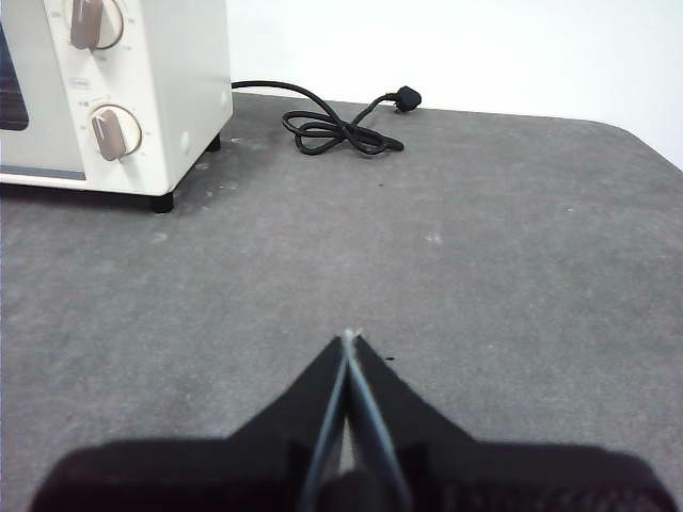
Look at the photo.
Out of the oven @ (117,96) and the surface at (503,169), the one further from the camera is the surface at (503,169).
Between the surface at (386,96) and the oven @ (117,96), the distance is 42.0 centimeters.
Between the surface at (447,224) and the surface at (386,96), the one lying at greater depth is the surface at (386,96).
